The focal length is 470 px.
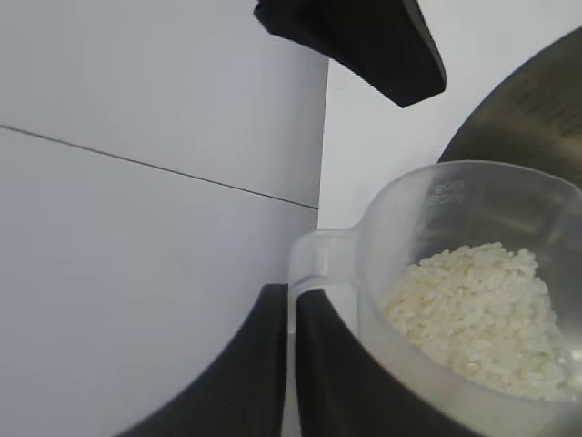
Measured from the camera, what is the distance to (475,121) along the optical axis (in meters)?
0.222

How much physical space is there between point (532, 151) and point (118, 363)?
362 millimetres

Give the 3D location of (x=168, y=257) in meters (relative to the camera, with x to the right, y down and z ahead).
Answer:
(-0.129, 0.047, 0.471)

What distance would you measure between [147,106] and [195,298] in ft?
0.710

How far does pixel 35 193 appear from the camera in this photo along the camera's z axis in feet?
1.382

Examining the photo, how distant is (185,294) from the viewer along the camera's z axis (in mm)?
470

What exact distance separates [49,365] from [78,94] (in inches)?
10.43

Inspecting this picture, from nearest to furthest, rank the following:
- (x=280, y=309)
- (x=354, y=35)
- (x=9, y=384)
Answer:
1. (x=280, y=309)
2. (x=354, y=35)
3. (x=9, y=384)

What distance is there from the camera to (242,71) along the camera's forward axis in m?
0.598

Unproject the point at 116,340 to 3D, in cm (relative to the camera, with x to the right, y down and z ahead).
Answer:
(-15.9, 11.5, 41.6)

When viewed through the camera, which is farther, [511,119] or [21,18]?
[21,18]

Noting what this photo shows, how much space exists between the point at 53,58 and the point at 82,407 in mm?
331

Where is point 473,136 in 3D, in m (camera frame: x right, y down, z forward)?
(0.084, -0.035, 0.228)

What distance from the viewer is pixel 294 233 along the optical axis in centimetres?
58.1

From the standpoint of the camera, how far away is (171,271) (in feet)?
1.534

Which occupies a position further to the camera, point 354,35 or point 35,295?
point 35,295

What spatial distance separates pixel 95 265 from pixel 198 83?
0.250m

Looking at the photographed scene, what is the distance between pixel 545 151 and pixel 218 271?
35.0 centimetres

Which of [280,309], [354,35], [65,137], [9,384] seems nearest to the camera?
[280,309]

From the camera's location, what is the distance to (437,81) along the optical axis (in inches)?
7.29

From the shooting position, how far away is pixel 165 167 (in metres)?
0.507

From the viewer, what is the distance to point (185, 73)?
556 millimetres

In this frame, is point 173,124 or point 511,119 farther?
point 173,124
